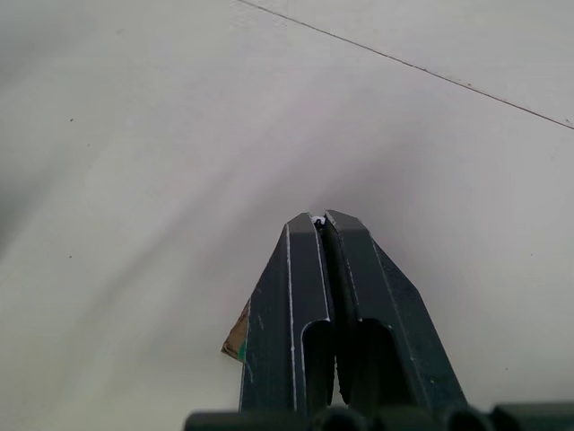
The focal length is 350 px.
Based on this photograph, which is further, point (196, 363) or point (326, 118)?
point (326, 118)

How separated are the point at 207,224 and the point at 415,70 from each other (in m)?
0.120

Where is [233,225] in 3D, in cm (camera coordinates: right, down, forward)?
(-1.9, 0.4, 12.5)

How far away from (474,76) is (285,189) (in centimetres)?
10.6

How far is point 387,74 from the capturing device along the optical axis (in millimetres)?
165

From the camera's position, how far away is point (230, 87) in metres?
0.166

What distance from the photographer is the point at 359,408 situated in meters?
0.064

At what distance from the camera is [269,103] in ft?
0.516

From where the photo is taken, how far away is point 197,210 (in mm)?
130

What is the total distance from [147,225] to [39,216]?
0.044m

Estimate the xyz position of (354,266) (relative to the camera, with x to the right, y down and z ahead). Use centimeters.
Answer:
(1.3, 1.0, 6.7)

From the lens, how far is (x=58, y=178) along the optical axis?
0.142 meters

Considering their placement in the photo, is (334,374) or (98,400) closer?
(334,374)

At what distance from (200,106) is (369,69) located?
0.265ft

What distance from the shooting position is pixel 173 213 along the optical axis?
130mm

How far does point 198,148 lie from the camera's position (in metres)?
0.146

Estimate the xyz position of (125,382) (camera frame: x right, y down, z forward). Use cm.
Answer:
(-4.6, 4.7, 9.9)

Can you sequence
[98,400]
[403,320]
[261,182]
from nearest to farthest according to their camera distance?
1. [403,320]
2. [98,400]
3. [261,182]

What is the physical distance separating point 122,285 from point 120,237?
0.74 inches

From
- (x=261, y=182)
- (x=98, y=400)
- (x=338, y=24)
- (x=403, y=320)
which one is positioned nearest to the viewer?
(x=403, y=320)

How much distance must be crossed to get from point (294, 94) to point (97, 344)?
12.3 centimetres

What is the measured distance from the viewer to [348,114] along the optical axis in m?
0.150

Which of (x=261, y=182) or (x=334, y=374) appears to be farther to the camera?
(x=261, y=182)
